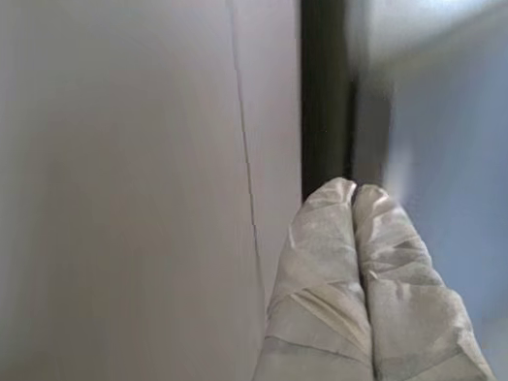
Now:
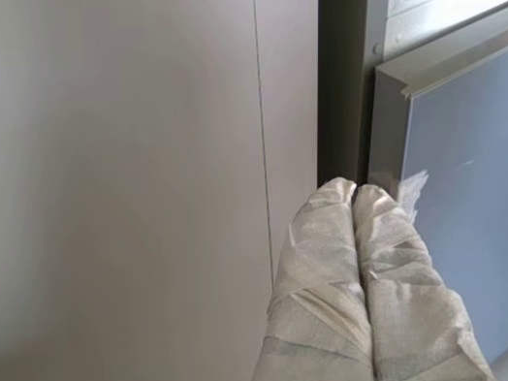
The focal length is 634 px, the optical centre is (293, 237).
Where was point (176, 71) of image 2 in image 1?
[153, 83]
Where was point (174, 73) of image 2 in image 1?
[151, 86]
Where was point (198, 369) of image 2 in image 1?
[186, 365]
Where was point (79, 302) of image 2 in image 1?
[64, 315]
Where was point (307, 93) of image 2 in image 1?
[289, 92]
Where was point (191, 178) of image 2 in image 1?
[172, 187]
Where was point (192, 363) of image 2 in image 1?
[180, 359]
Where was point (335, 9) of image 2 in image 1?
[316, 6]
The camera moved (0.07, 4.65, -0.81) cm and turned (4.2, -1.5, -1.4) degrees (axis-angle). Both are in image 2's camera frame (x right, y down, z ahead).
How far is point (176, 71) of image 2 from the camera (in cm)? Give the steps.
In image 1: (153, 83)
Lens distortion: small
Without the rotation = (153, 83) rotated by (-4.2, 1.5, 1.4) degrees = (175, 129)
Disparity in y = 129 - 71 = 58 px
Pixels from centre = 129 - 237 = -108 px
Depth = (focal length · move down - pixels from centre · move ahead) / disparity = (634 · 4.65 - (-108) · (-0.81)) / 58 = (2948.1 - 87.48) / 58 = 2860.62 / 58 = 49.3 cm
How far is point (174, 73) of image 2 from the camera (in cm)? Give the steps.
In image 1: (151, 86)
Lens distortion: small
Without the rotation = (151, 86) rotated by (-4.2, 1.5, 1.4) degrees = (173, 132)
Disparity in y = 132 - 73 = 59 px
Pixels from centre = 132 - 237 = -105 px
Depth = (focal length · move down - pixels from centre · move ahead) / disparity = (634 · 4.65 - (-105) · (-0.81)) / 59 = (2948.1 - 85.05) / 59 = 2863.05 / 59 = 48.5 cm
